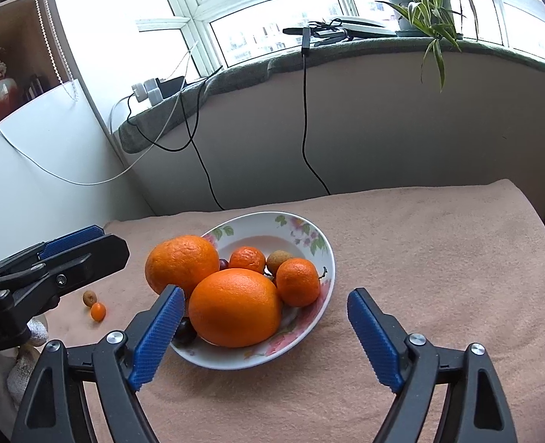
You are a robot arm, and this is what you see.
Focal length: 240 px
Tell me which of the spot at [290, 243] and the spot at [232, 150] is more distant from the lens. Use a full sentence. Of the spot at [290, 243] and the spot at [232, 150], the more distant from the viewpoint is the spot at [232, 150].
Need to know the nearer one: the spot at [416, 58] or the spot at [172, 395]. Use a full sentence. Out of the spot at [416, 58] and the spot at [172, 395], closest to the camera is the spot at [172, 395].
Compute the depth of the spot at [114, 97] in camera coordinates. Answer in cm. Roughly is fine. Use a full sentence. In camera coordinates, the spot at [114, 97] has a depth of 50 cm.
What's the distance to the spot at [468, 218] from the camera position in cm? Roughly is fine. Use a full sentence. The camera sees the spot at [468, 218] at a depth of 21 cm.
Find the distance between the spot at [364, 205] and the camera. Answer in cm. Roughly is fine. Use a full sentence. The spot at [364, 205] sits 28 cm from the camera.
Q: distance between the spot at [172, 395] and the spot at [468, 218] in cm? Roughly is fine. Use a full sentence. From the spot at [172, 395] to the spot at [468, 218] it is 36 cm.
